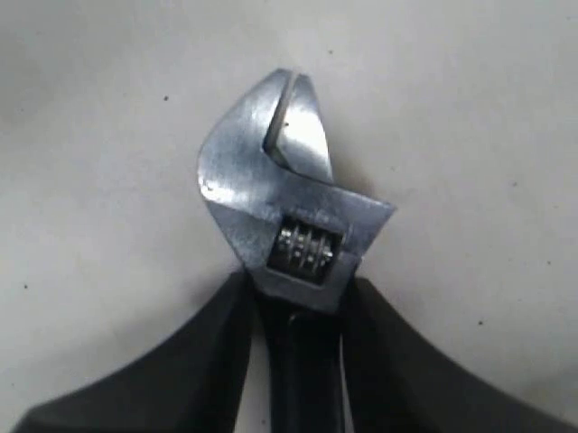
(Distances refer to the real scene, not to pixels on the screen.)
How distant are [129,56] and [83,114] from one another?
1.8 cm

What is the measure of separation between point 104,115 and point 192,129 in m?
0.022

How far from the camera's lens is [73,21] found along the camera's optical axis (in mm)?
106

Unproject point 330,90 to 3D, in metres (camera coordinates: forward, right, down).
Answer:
(0.110, 0.011, -0.027)

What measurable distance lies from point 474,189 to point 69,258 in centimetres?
10.5

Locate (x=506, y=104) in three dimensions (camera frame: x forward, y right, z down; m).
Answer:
(0.111, 0.054, -0.023)

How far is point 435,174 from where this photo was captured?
11.3 centimetres

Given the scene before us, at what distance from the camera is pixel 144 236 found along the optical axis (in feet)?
0.373

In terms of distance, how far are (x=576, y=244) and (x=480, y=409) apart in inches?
2.96

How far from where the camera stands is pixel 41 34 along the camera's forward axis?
0.107 meters

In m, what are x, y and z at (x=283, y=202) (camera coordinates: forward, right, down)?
(0.110, -0.001, 0.001)

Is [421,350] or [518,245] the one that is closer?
[421,350]

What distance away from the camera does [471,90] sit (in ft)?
0.361

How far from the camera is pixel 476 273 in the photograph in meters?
0.117

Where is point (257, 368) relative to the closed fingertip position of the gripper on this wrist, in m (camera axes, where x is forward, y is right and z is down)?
(0.002, -0.010, 0.013)

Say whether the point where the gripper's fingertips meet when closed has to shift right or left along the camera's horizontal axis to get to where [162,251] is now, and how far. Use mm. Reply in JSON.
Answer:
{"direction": "left", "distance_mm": 34}

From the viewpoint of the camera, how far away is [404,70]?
0.109m

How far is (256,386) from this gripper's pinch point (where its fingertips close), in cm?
2.1

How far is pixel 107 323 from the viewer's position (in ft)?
0.382

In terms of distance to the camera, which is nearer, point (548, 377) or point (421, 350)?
point (421, 350)

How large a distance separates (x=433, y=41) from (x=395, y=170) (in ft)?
0.106

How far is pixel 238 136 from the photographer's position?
10.9 cm

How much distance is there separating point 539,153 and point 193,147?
0.284ft
